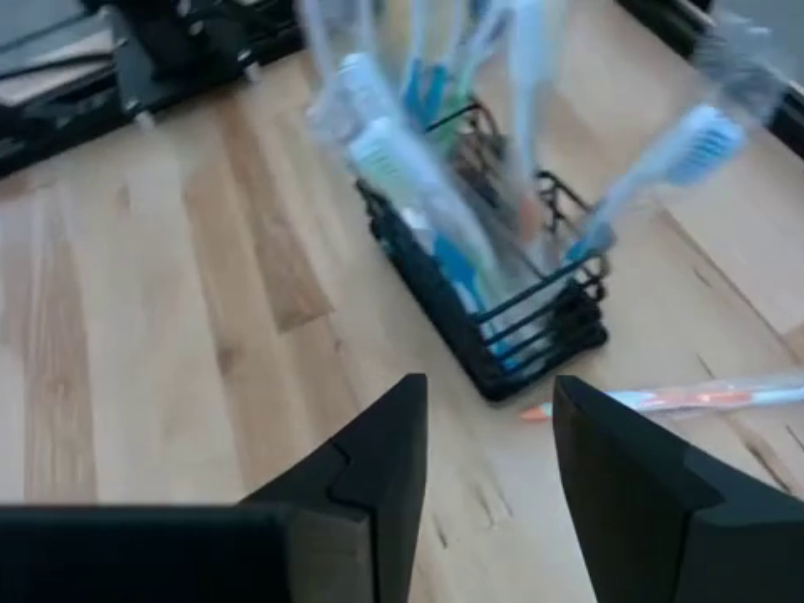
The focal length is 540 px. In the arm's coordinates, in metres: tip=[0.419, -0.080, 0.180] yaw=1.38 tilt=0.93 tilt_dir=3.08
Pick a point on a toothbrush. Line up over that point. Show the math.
Toothbrush: at (704, 139)
Going straight down, the gripper lands at: (527, 542)
Offset right in the picture ≈ 0.061 m
Offset up in the picture ≈ 0.074 m
Picture right, in the arm's axes = (cos(yaw), sin(yaw)) = (cos(1.38), sin(1.38)) = (0.190, 0.982)
Picture up, in the arm's axes = (-sin(yaw), cos(yaw)) = (-0.982, 0.190)
Move = offset right * picture right + offset up * picture up = 0.061 * (0.190, 0.982) + 0.074 * (-0.982, 0.190) = (-0.061, 0.074) m
New position = tip + move = (0.419, -0.080) + (-0.061, 0.074) = (0.358, -0.006) m
Distance to move = sqrt((-0.061)^2 + 0.074^2) = 0.096 m
Lined up before moving (within 0.02 m)? 0.096 >= 0.02, so no
